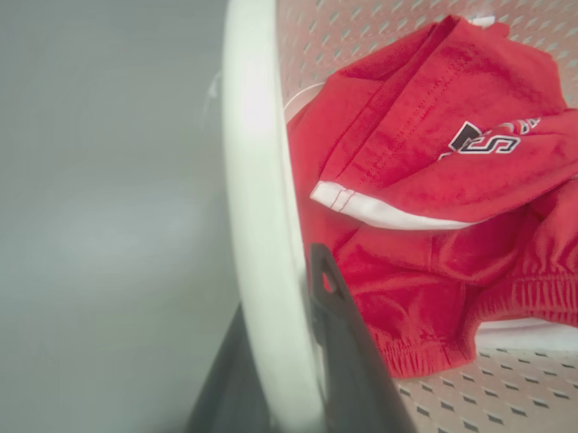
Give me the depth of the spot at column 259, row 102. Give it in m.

I'd say 0.064 metres.

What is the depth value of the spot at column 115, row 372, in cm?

I'd estimate 19.8 centimetres.

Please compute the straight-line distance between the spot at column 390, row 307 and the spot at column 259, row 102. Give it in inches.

Estimated: 6.0 inches.

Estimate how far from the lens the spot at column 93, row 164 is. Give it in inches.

7.9 inches from the camera.

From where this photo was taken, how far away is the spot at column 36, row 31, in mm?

I'd say 198 millimetres.

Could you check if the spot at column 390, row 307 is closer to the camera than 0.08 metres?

no

